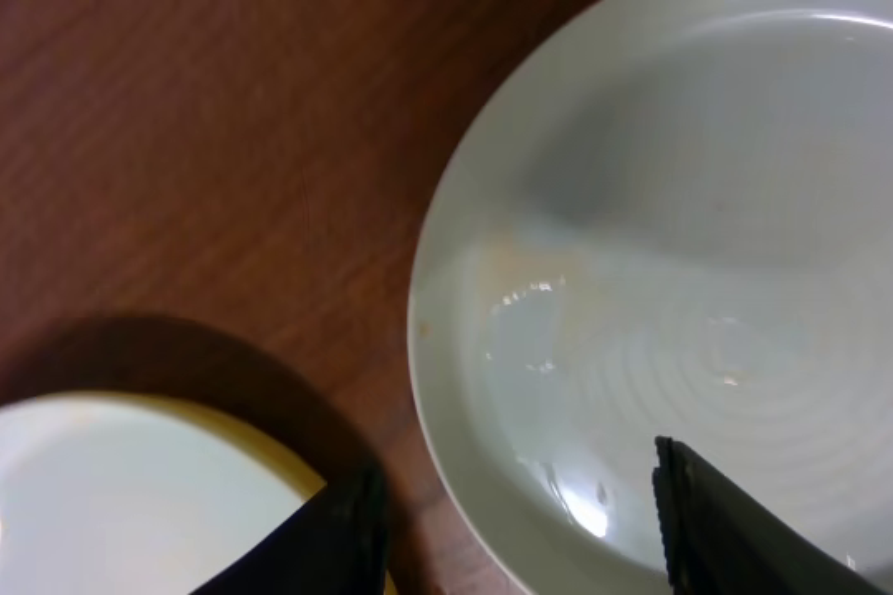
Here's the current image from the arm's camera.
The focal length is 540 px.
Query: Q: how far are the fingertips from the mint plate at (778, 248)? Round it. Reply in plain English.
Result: Measured from the fingertips, the mint plate at (778, 248) is 10 cm away.
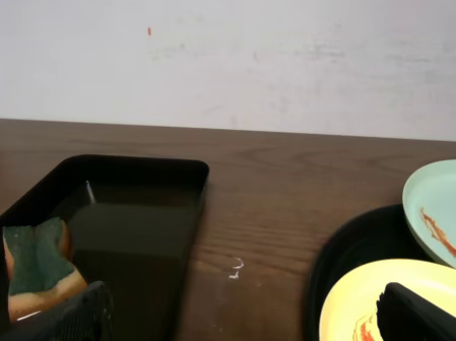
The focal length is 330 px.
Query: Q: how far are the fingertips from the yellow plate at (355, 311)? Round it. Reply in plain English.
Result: Measured from the fingertips, the yellow plate at (355, 311) is 21 cm away.
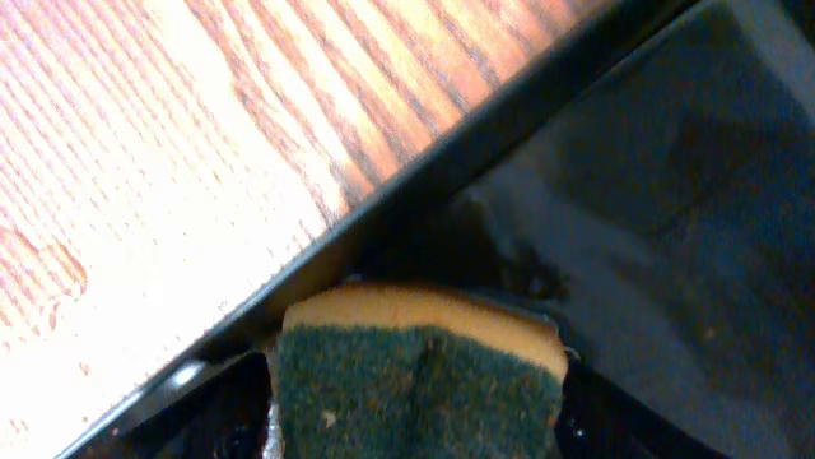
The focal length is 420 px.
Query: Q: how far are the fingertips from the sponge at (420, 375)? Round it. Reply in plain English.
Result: Measured from the fingertips, the sponge at (420, 375) is 2 cm away.
